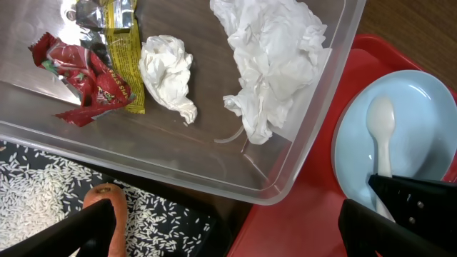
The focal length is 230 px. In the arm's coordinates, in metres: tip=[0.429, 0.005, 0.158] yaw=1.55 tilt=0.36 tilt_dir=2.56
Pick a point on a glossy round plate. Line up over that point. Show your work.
Glossy round plate: at (423, 147)
Going straight down, the gripper lands at: (198, 136)
Error right in the picture: about 0.310 m
Error up in the picture: about -0.023 m
Picture right, in the arm's axes = (cos(yaw), sin(yaw)) = (cos(1.55), sin(1.55)) = (0.021, 1.000)
Picture up, in the arm's axes = (-sin(yaw), cos(yaw)) = (-1.000, 0.021)
Move = error right * picture right + error up * picture up = 0.310 * (0.021, 1.000) + (-0.023) * (-1.000, 0.021) = (0.030, 0.310) m
Target = tip + move = (0.429, 0.005) + (0.030, 0.310) = (0.459, 0.315) m
Distance to move = sqrt(0.030^2 + 0.310^2) = 0.311 m
Lined up already (within 0.02 m)? 0.311 >= 0.02, so no
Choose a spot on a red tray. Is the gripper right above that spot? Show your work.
Red tray: at (289, 228)
Going straight down, the gripper lands at: (198, 136)
Error right in the picture: about 0.117 m
Error up in the picture: about -0.126 m
Picture right, in the arm's axes = (cos(yaw), sin(yaw)) = (cos(1.55), sin(1.55)) = (0.021, 1.000)
Picture up, in the arm's axes = (-sin(yaw), cos(yaw)) = (-1.000, 0.021)
Move = error right * picture right + error up * picture up = 0.117 * (0.021, 1.000) + (-0.126) * (-1.000, 0.021) = (0.128, 0.114) m
Target = tip + move = (0.429, 0.005) + (0.128, 0.114) = (0.557, 0.119) m
Distance to move = sqrt(0.128^2 + 0.114^2) = 0.171 m
Lined up (within 0.02 m)? 0.171 >= 0.02, so no
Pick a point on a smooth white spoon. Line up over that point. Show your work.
Smooth white spoon: at (380, 114)
Going straight down, the gripper lands at: (198, 136)
Error right in the picture: about 0.227 m
Error up in the picture: about 0.025 m
Picture right, in the arm's axes = (cos(yaw), sin(yaw)) = (cos(1.55), sin(1.55)) = (0.021, 1.000)
Picture up, in the arm's axes = (-sin(yaw), cos(yaw)) = (-1.000, 0.021)
Move = error right * picture right + error up * picture up = 0.227 * (0.021, 1.000) + 0.025 * (-1.000, 0.021) = (-0.020, 0.228) m
Target = tip + move = (0.429, 0.005) + (-0.020, 0.228) = (0.409, 0.233) m
Distance to move = sqrt((-0.020)^2 + 0.228^2) = 0.229 m
Lined up already (within 0.02 m)? 0.229 >= 0.02, so no
